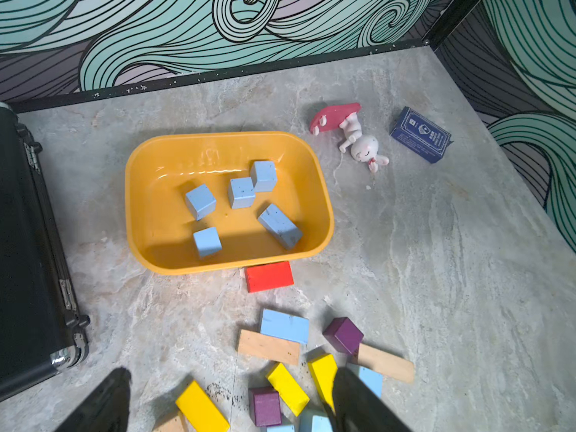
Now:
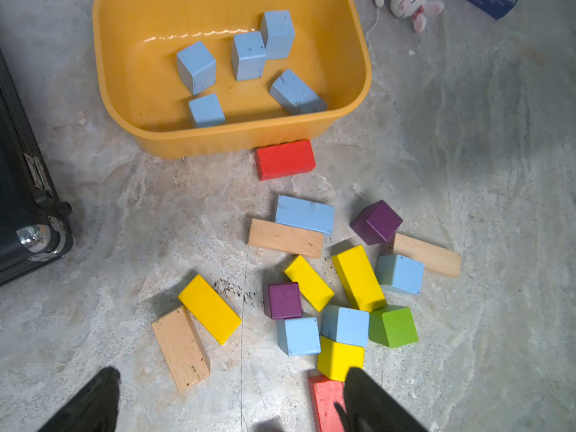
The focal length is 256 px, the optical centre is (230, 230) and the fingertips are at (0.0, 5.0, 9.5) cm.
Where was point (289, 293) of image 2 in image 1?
[270, 402]
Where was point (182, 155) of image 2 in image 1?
[184, 273]
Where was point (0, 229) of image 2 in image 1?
[37, 352]
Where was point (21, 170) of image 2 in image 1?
[58, 297]
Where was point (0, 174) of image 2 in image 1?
[41, 303]
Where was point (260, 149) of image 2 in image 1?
[249, 268]
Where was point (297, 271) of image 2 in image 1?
[278, 378]
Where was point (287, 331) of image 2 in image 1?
out of view
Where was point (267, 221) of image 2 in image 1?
[253, 332]
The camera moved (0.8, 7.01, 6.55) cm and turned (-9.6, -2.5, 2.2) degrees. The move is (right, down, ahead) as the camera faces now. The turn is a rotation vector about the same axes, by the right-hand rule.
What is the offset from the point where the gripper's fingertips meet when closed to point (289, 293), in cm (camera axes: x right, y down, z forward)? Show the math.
Same point in image 1: (270, 402)
Lens distortion: small, but non-square pixels can throw off triangulation
Estimated depth ≈ 23.5 cm
Right of the camera ≈ 5.4 cm
Down from the camera ≈ 5.4 cm
Offset = (right, down, depth) - fingertips = (5.4, 5.4, 23.5) - (0.0, 5.0, 9.5) = (5.4, 0.4, 14.0) cm
Is that point where the fingertips would close? no
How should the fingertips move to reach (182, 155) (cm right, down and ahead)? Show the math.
Same point in image 1: (184, 273)
Lens distortion: small, but non-square pixels can throw off triangulation
Estimated depth ≈ 26.1 cm
Right of the camera ≈ -5.0 cm
Down from the camera ≈ -7.2 cm
Offset = (right, down, depth) - fingertips = (-5.0, -7.2, 26.1) - (0.0, 5.0, 9.5) = (-5.0, -12.2, 16.6) cm
Is that point where the fingertips would close? no
